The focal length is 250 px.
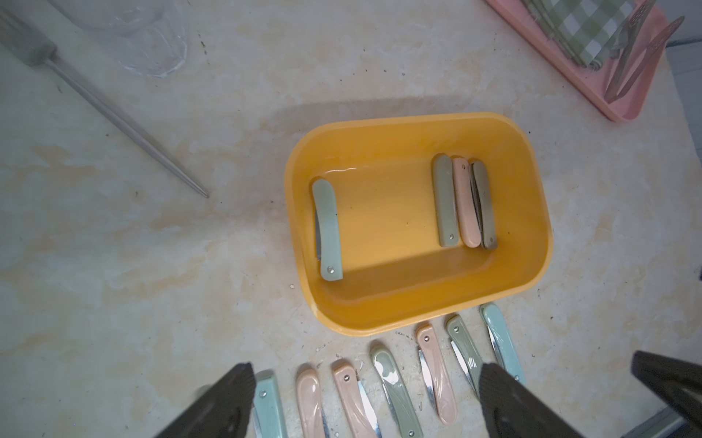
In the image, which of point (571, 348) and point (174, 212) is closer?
point (174, 212)

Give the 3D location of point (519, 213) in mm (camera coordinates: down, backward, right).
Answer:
(-12, -256, 171)

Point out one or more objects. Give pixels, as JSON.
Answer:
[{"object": "clear glass", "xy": [144, 37]}]

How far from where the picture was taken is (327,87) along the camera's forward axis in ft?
0.887

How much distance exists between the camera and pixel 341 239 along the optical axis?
0.828ft

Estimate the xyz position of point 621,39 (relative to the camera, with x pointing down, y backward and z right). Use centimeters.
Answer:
(-25.7, -35.8, 38.9)

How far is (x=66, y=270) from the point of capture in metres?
0.205

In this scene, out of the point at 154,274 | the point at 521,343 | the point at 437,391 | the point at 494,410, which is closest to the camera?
the point at 494,410

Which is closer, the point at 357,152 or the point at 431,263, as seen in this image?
the point at 357,152

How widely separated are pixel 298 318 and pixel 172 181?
170 mm

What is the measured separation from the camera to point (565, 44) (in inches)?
13.26

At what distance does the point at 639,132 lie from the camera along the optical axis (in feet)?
1.239

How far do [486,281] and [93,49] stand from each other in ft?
1.397

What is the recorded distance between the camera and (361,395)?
24.1 cm

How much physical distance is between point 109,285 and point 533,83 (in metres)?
0.527

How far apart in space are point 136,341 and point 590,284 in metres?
0.519

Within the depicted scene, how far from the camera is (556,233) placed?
0.323m

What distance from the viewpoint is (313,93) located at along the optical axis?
0.266m
